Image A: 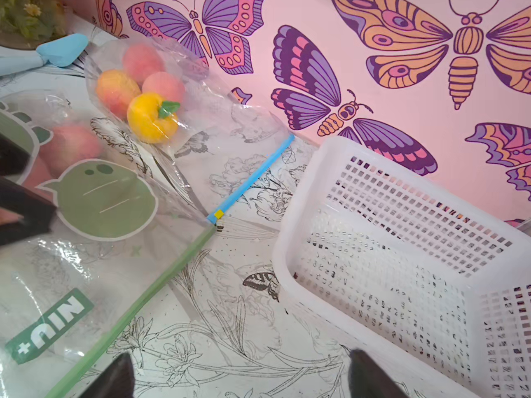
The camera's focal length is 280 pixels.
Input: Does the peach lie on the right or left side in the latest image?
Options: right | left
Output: left
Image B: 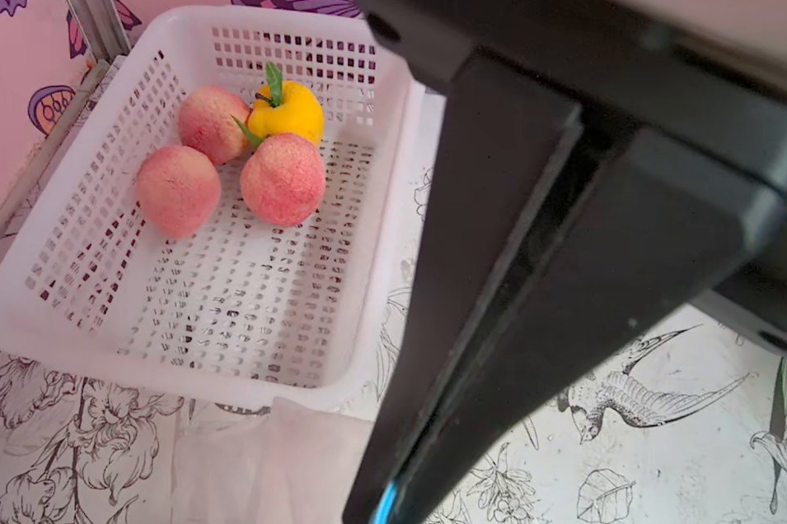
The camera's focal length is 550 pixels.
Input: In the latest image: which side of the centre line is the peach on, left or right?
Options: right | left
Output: left
